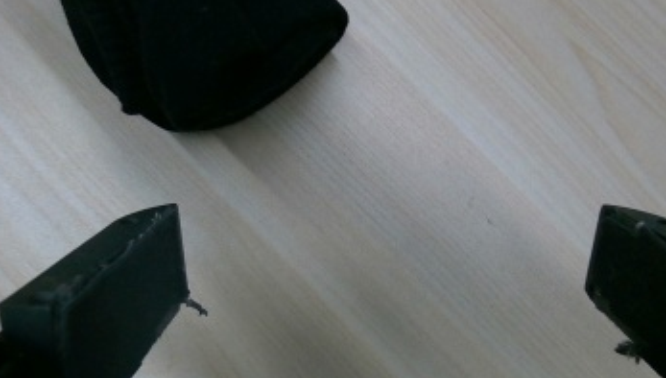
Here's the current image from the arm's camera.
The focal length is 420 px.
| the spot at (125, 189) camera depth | 0.137 meters |
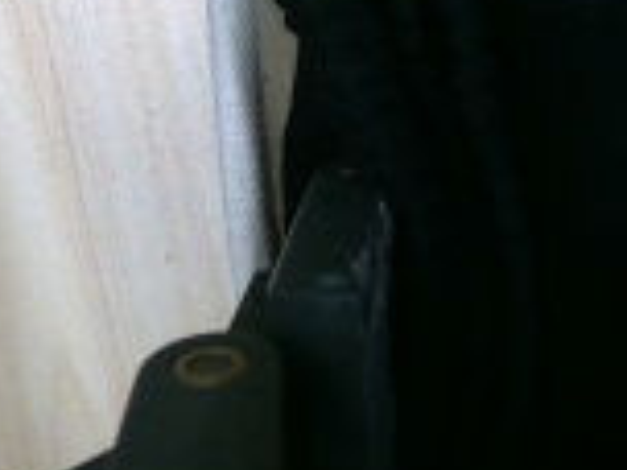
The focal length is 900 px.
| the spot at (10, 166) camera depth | 0.223 meters |
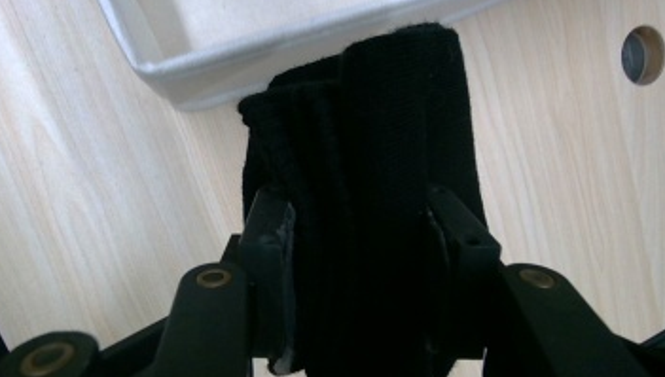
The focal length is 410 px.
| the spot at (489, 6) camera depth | 0.306 meters |
